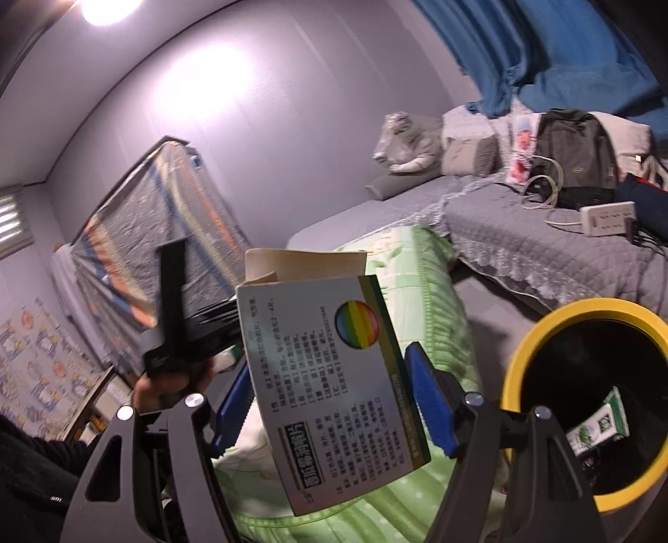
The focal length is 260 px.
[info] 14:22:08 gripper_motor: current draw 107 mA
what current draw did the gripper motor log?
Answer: 107 mA
Depth to the white printed carton at (334,384), please.
Answer: around 94 mm
If I drew a straight line from the bin at (518,376) to the white printed carton at (334,384), how long would it be?
Answer: around 240 mm
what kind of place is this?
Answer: it looks like a lived-in room at home, with a quilted gray couch or bed and lots of fabric around.
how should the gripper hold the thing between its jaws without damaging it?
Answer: squeeze the sides lightly, since thin cardboard can crush easily.
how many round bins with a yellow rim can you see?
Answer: just one
